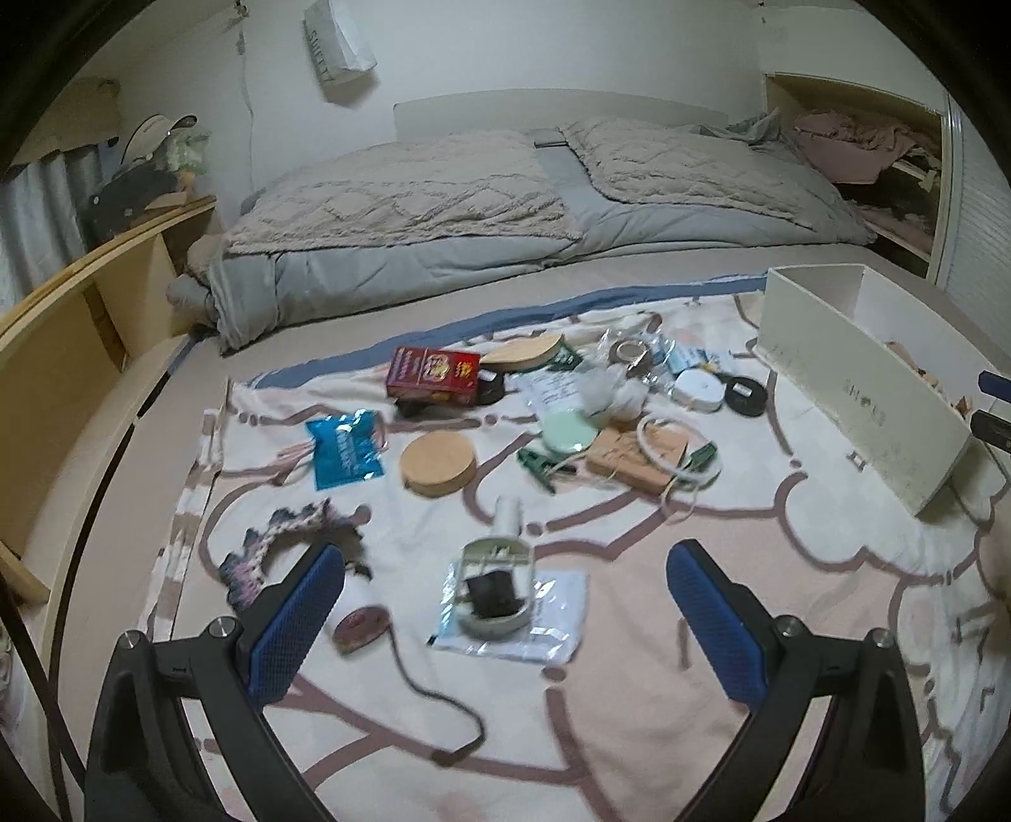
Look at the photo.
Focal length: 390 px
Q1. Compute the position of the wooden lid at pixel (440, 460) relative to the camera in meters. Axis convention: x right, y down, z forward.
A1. -0.052, 0.023, 0.328

